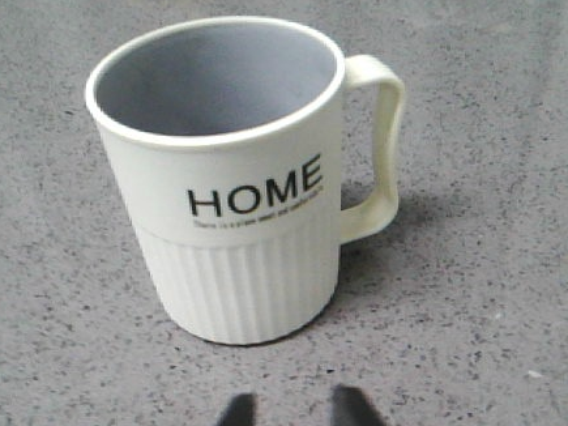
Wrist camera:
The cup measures 10.5 cm across.
